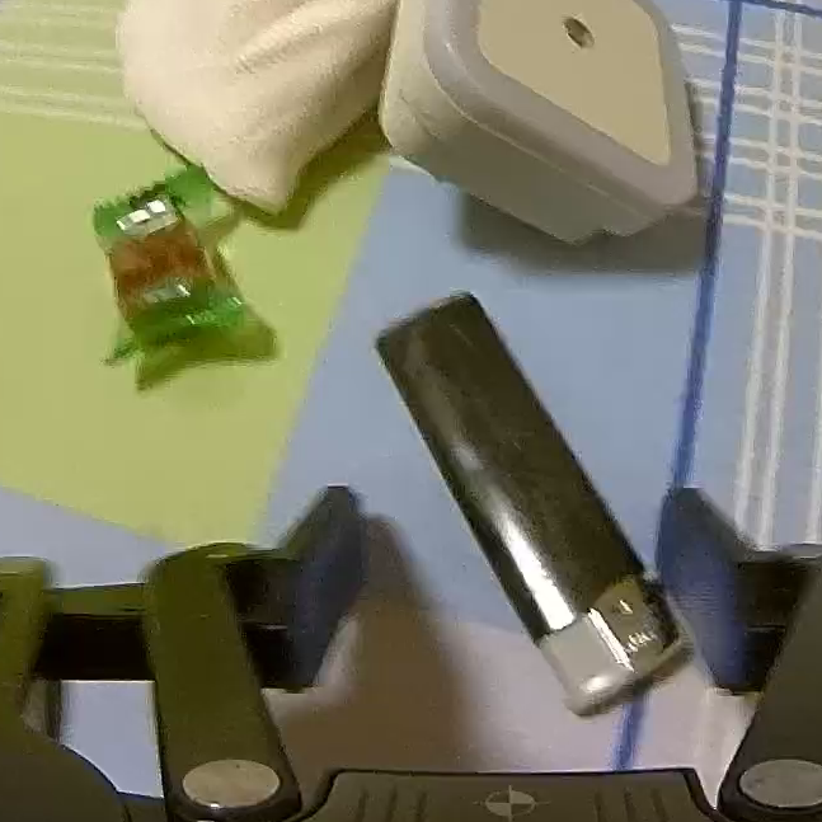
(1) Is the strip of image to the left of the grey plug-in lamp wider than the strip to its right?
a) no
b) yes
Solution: b) yes
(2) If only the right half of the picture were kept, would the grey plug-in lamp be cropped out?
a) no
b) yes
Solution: a) no
